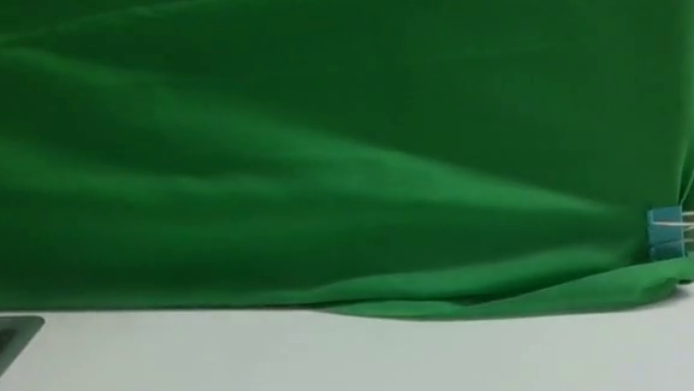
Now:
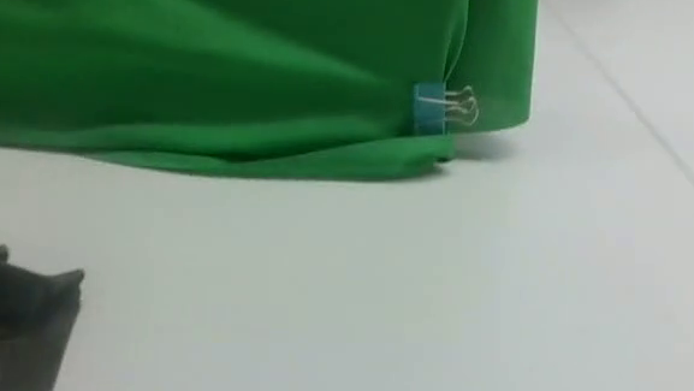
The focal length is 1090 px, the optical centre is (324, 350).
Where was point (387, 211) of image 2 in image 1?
[631, 343]
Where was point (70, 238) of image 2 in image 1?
out of view
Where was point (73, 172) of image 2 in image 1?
[314, 330]
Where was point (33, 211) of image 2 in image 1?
[279, 373]
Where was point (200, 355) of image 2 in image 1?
out of view
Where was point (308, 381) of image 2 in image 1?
out of view
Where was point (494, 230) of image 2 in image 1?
out of view
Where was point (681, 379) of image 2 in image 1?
out of view
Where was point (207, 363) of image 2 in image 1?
out of view
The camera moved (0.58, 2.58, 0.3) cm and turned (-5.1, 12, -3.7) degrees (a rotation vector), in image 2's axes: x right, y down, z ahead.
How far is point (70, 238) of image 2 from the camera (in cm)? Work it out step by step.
Match in image 1: out of view, so can't triangulate
Estimated depth ≈ 50.7 cm
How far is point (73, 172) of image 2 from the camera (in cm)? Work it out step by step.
Match in image 1: (314, 330)
Lens distortion: small
Corrected for the turn = (314, 330) rotated by (5.1, -12, 3.7) degrees = (86, 222)
Shift in y = 222 − 172 = 50 px
Pixels from centre = 222 − 350 = -128 px
Depth = (focal length × move down − pixels from centre × move ahead) ÷ shift = (1090 × 2.58 − (-128) × 0.3) ÷ 50 = (2812.2 − (-38.4)) ÷ 50 = 2850.6 ÷ 50 = 57.0 cm
